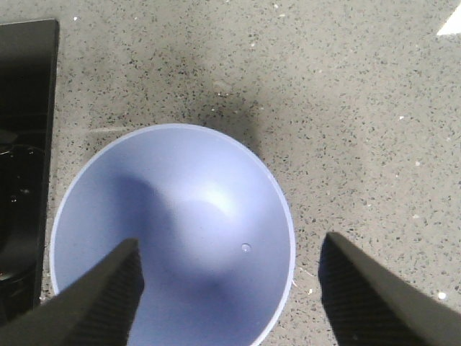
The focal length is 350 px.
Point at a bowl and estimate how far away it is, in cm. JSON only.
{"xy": [180, 187], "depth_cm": 27.6}
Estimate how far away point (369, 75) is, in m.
0.290
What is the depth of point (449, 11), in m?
0.295
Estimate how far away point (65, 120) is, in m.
0.315
